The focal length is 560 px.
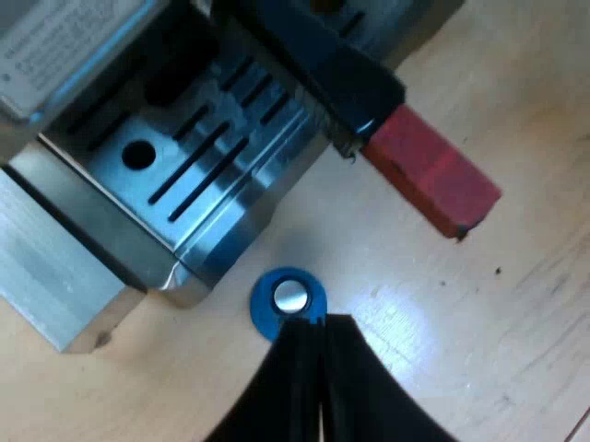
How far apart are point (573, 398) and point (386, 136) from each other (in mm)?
271

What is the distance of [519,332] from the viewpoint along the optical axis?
0.37 metres

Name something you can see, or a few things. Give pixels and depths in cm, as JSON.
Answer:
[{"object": "blue tamper", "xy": [289, 299], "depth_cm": 30.2}, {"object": "aluminium block", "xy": [47, 285], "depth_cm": 31.4}]

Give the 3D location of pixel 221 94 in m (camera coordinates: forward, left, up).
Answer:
(0.335, 0.048, 0.084)

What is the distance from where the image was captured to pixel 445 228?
0.623ft

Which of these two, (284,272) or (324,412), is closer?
(324,412)

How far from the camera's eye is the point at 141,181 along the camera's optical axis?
1.057 feet

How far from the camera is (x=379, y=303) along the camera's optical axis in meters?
0.37

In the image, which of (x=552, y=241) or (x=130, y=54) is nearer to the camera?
(x=130, y=54)

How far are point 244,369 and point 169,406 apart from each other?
0.05 metres

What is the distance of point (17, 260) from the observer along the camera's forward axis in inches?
12.46

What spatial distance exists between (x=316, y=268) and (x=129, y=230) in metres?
0.12

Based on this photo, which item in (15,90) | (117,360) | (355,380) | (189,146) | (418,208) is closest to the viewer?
(355,380)

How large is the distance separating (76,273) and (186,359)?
0.09 meters

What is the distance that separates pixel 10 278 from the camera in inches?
12.37

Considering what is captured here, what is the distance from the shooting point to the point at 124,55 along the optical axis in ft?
1.10

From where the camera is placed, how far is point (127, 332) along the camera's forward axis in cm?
36.2

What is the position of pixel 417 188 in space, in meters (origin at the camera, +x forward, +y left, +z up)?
(0.187, -0.038, 0.016)
